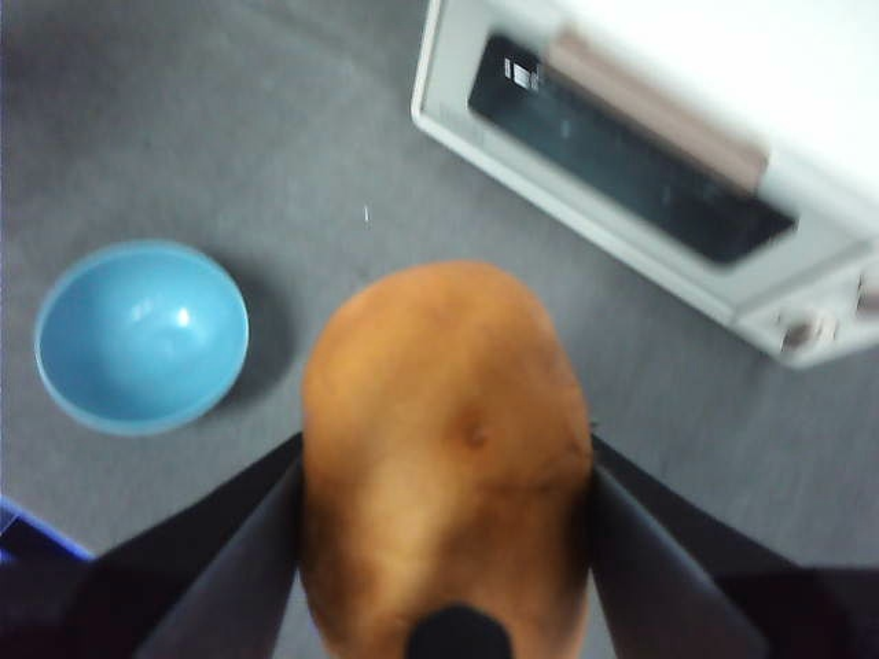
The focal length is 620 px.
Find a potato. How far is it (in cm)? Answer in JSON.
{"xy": [447, 456], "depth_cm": 9.2}
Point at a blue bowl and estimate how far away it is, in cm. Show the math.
Position in the image: (142, 339)
Opposite edges: (141, 242), (141, 434)
Size in the image = 434 − 242 = 192 px
Actual size ≈ 12.2 cm
Depth = focal length × actual size / size in the image = 620 × 12.2 / 192 = 39.4 cm
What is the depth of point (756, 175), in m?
0.328
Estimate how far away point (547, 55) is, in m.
0.334
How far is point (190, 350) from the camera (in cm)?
42.1
